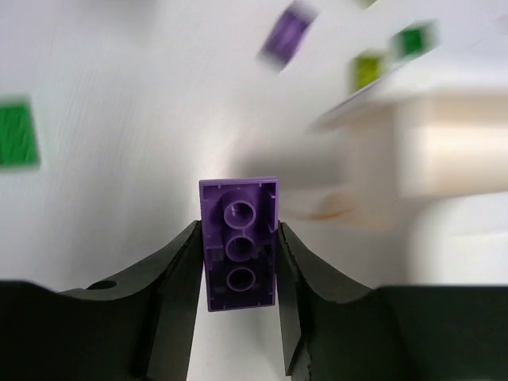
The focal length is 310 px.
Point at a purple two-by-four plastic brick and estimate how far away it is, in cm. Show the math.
Pixel: (240, 262)
Edge pixels: (238, 180), (243, 308)
Size in the image = √((243 − 238)² + (308 − 180)²) = 128 px
Real size ≈ 6.0 cm
Distance from the camera = focal length × real size ÷ size in the image = 310 × 6.0 ÷ 128 = 14.5 cm
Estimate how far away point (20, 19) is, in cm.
32.0
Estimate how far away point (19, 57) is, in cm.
31.9
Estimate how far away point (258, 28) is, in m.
0.383
